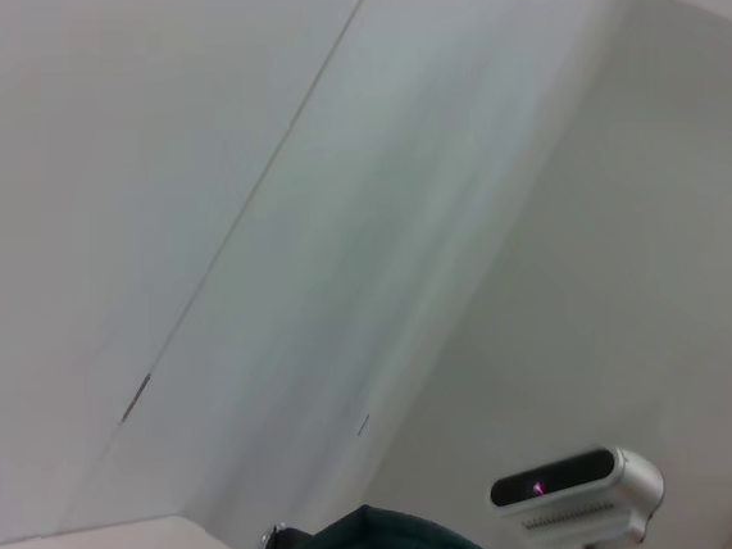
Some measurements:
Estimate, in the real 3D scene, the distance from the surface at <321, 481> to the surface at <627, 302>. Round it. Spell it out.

Eighty-six centimetres.

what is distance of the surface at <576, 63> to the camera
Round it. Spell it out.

One hundred fifty-five centimetres.

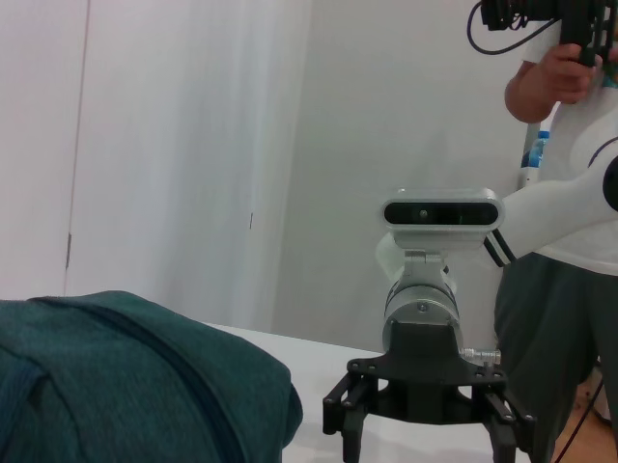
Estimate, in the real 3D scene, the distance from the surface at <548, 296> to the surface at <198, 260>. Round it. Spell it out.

Seventy-four centimetres.

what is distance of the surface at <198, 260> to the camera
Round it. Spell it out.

One hundred eighteen centimetres.

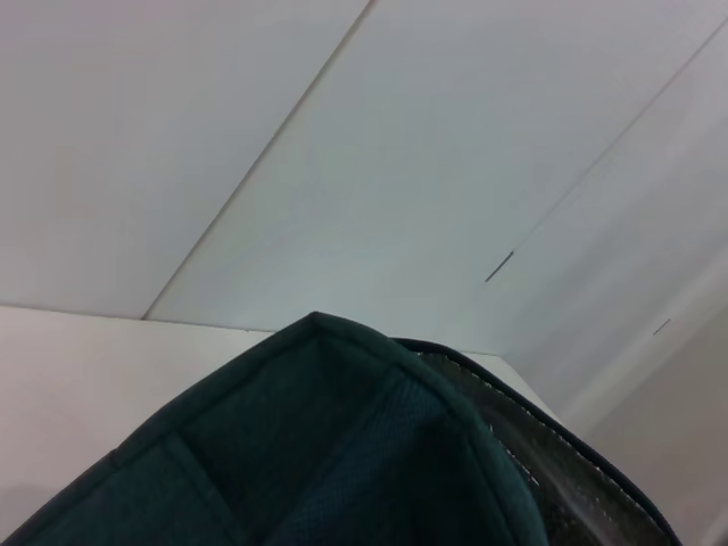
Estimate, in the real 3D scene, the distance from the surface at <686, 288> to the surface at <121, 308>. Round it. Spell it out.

One hundred twelve centimetres.

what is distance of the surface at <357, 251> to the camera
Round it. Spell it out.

Fifty-five centimetres.

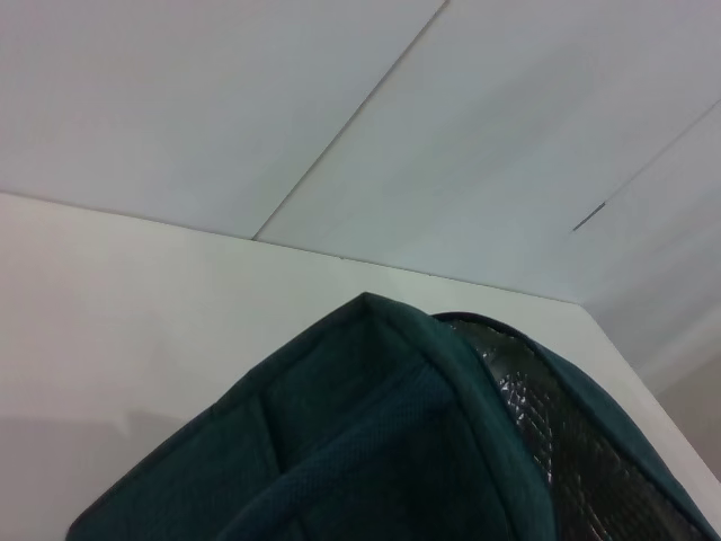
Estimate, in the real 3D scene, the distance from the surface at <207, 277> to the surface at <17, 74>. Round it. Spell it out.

Seventeen centimetres.

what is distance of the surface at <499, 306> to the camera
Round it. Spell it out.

Seventy-six centimetres.

